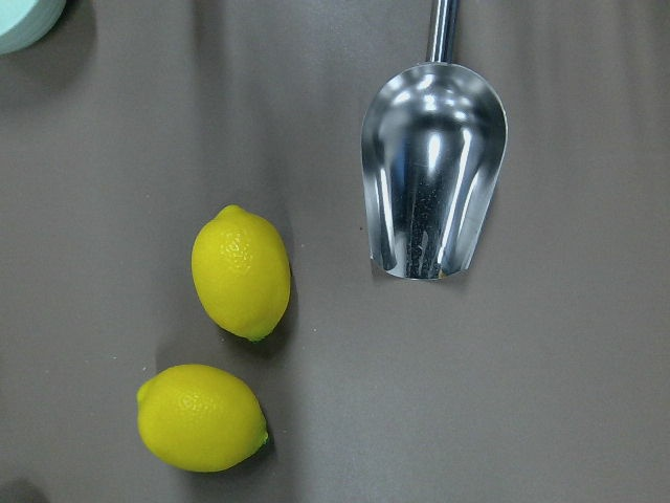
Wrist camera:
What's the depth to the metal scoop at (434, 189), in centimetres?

33.3

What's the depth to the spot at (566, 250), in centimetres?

35.8

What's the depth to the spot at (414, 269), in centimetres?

35.2

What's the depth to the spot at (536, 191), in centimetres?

35.9

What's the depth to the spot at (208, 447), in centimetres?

31.2

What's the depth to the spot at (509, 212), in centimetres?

36.0

